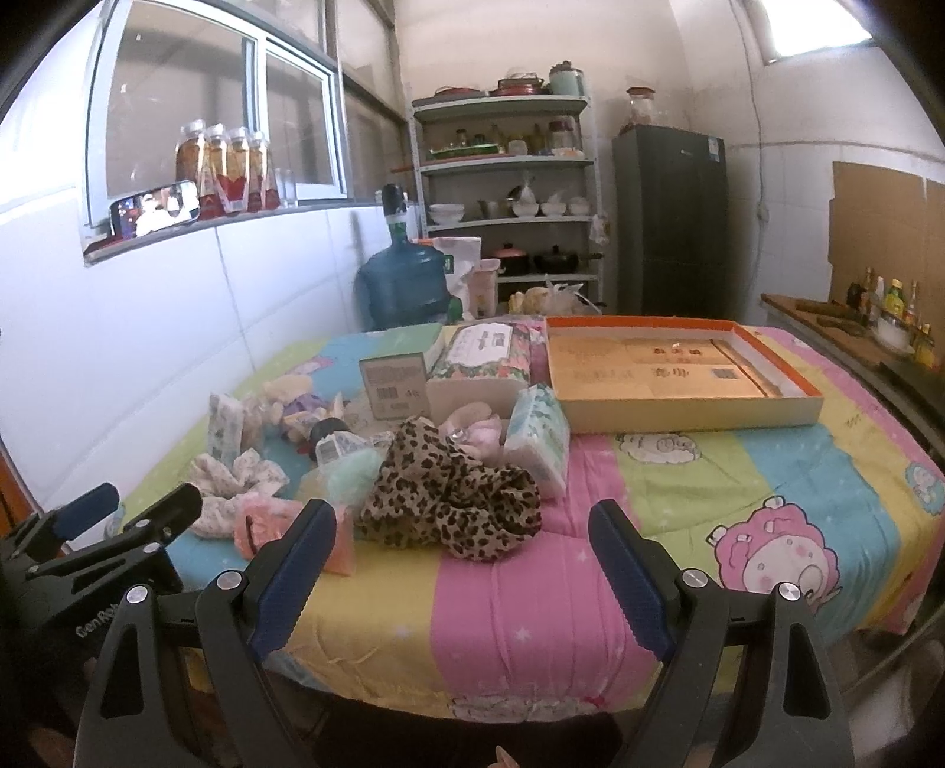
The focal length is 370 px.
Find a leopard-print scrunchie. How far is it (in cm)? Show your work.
Location: (455, 503)
Opposite edges: (378, 470), (521, 545)
Size in pixels = √((521 − 378)² + (545 − 470)²) = 161 px
Real size ≈ 9.4 cm
Distance = focal length × real size / size in pixels = 370 × 9.4 / 161 = 21.6 cm
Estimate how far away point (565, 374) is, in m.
0.39
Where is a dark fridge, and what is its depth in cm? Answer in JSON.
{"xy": [674, 219], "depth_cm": 149.7}
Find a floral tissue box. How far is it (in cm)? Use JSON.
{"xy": [479, 367], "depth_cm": 29.9}
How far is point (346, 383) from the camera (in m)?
0.44
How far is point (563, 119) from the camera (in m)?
1.67
